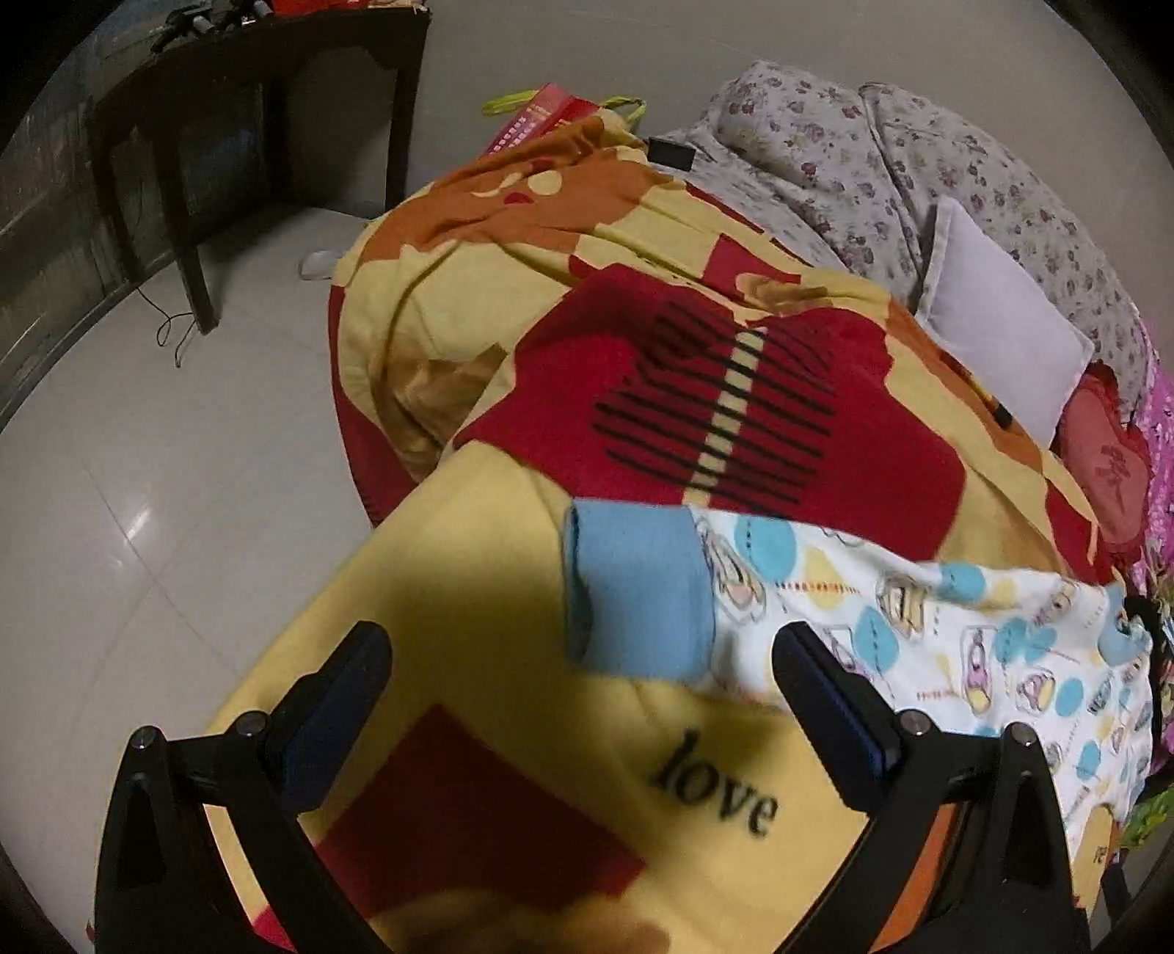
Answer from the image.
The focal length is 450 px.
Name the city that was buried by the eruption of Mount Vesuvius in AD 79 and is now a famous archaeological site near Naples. The city was Pompeii.
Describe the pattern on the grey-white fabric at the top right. It has a print of small purplish flowers and leaves.
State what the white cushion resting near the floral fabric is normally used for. It is normally used for resting or supporting the head or body.
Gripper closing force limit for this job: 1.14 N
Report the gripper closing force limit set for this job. 1.14 N
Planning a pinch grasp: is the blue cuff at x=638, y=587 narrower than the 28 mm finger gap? no
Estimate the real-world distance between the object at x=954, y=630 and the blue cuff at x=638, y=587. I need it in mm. 172
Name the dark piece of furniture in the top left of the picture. A dark table
